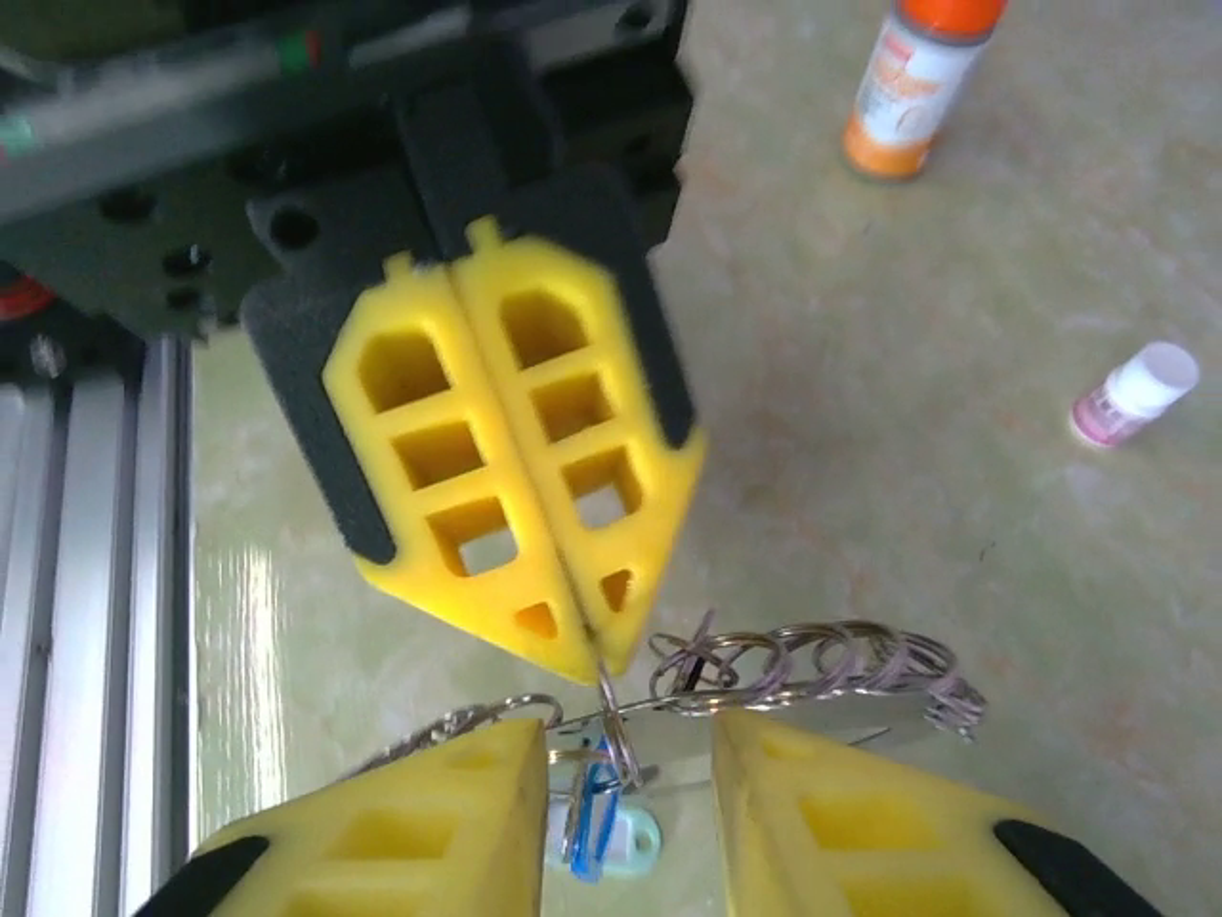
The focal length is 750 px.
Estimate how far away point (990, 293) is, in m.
0.399
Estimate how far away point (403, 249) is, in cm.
9.9
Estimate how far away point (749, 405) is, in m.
0.357
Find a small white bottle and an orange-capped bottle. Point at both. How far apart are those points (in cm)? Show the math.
Small white bottle: at (1142, 386), depth ≈ 32.0 cm
Orange-capped bottle: at (930, 42), depth ≈ 35.6 cm
Difference across the image ≈ 18.7 cm
Depth difference = 35.6 − 32.0 = 3.6 cm
Straight-line distance = √(difference across the image² + depth difference²) = √(18.7² + 3.6²) = 19.0 cm
